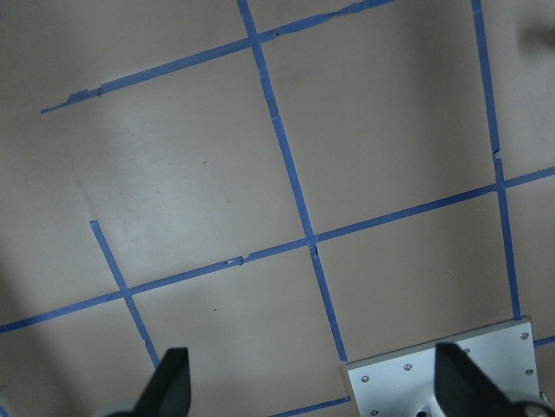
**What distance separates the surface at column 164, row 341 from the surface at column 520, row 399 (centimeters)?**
51.0 cm

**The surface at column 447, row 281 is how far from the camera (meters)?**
0.526 m

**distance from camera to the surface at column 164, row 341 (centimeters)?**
54.2 cm

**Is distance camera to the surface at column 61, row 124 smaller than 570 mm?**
yes

